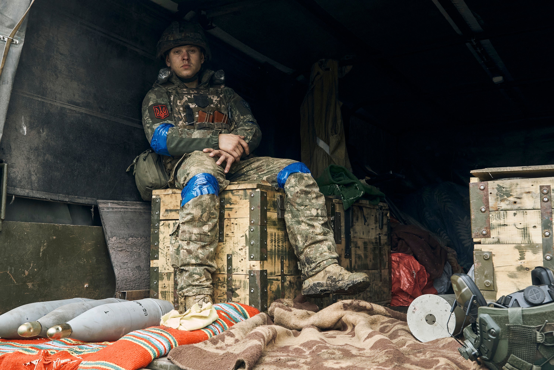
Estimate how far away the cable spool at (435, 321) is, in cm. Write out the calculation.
Endpoints: (406, 316), (465, 316)
Actual size ≈ 26.8 cm
Size in pixels = 465 − 406 = 59 px
Focal length ≈ 470 px
Distance from the camera = focal length × actual size ÷ size in pixels = 470 × 26.8 ÷ 59 = 213.5 cm
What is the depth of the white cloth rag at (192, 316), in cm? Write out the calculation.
Endpoints: (160, 324), (215, 309)
Actual size ≈ 26.2 cm
Size in pixels = √((215 − 160)² + (324 − 309)²) = 57 px
Distance from the camera = focal length × actual size ÷ size in pixels = 470 × 26.2 ÷ 57 = 216.0 cm
